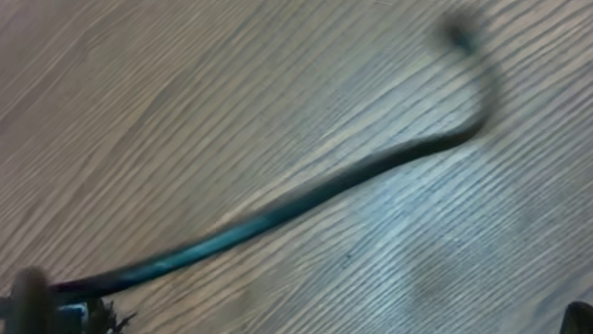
Prompt: depth of the spot at <319, 276>
Round it.
Response: around 12 inches

Prompt: Tell me whether the spot at <511, 169> is closer to the camera than the spot at <237, 61>.
Response: yes

Prompt: What's the length of the vector from the spot at <497, 172> to the spot at <341, 296>? Round it.
Response: around 5 inches

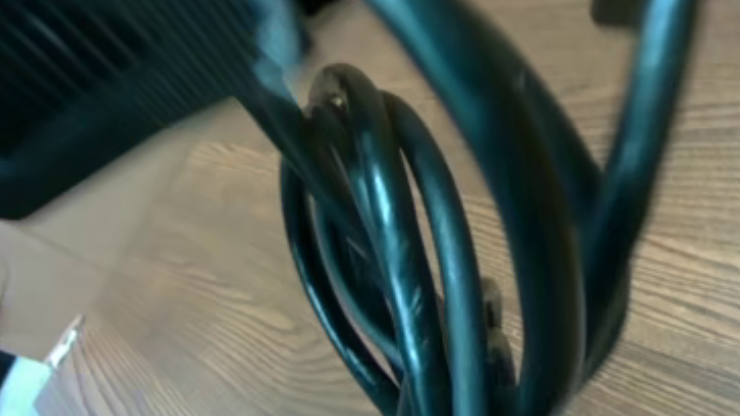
Prompt: depth of the spot at <45, 43>
Round it.
Response: around 3 inches

Prompt: Tell me whether the spot at <141, 23> is closer to the camera than the spot at <514, 39>.
Response: yes

Prompt: What's the length of the vector from the spot at <141, 23> to the spot at <514, 39>? Round it.
Response: around 23 inches

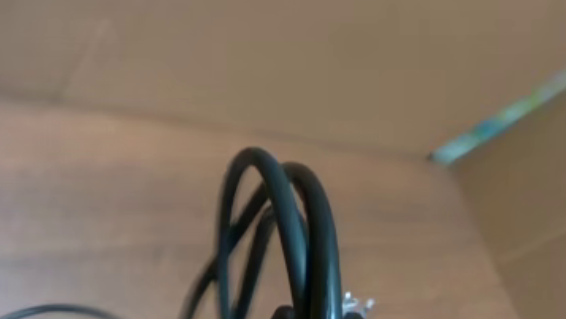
Prompt: depth of the spot at <348, 105>
Round it.
Response: around 28 inches

Prompt: Tell me whether the spot at <92, 107> is closer to the camera than the spot at <454, 64>.
Response: yes

Prompt: What's the length of the vector from the spot at <92, 107> to the spot at <406, 54>? Round it.
Response: around 15 inches

